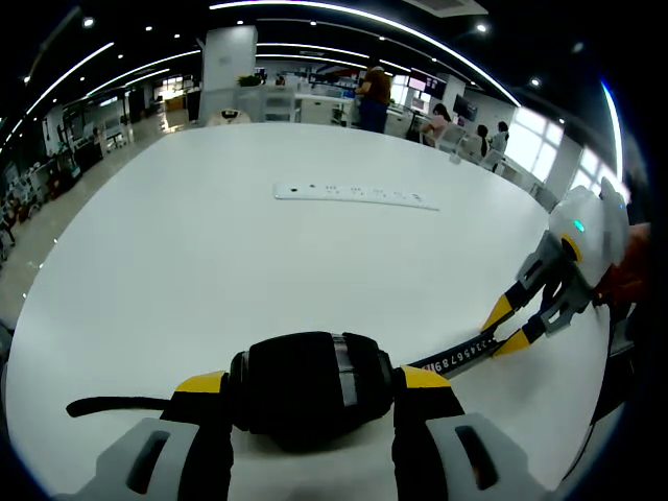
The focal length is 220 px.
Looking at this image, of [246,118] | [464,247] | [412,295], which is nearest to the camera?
[412,295]

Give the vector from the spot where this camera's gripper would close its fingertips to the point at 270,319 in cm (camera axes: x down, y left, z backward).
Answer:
(-1.2, 4.4, -6.3)

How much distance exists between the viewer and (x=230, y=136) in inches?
21.17

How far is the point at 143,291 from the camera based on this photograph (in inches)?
6.74

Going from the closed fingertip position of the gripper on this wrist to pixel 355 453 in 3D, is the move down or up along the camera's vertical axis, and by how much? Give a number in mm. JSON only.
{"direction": "down", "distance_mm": 72}

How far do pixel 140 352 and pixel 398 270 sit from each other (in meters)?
0.271

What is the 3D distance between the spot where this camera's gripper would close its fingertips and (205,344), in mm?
102

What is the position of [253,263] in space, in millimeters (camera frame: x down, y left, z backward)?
(-1, 67, -218)

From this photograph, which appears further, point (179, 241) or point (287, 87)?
point (287, 87)

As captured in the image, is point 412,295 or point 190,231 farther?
point 190,231

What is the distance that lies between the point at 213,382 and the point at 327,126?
87.4 centimetres

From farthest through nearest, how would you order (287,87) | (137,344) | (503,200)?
(287,87), (503,200), (137,344)

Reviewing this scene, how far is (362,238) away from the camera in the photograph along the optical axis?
0.877 ft

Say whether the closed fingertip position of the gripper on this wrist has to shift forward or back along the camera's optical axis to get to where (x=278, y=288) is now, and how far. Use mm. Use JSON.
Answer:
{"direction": "forward", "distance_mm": 86}

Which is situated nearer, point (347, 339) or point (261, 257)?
point (347, 339)

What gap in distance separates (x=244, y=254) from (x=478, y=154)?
3686 mm

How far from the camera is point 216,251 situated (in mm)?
222

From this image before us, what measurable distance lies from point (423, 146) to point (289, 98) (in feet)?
6.639

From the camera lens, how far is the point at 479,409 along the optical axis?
130 millimetres

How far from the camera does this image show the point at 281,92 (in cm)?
196.8

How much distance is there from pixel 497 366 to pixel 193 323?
0.994 ft

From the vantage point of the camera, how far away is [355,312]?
0.635ft

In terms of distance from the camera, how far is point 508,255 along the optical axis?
313 millimetres

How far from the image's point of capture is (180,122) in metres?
3.539

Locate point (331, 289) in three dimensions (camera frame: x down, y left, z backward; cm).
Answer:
(2.4, -1.1, -20.8)

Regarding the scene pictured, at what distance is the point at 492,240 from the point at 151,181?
679 mm

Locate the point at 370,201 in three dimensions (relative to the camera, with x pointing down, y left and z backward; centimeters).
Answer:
(-9.9, -8.0, -33.6)
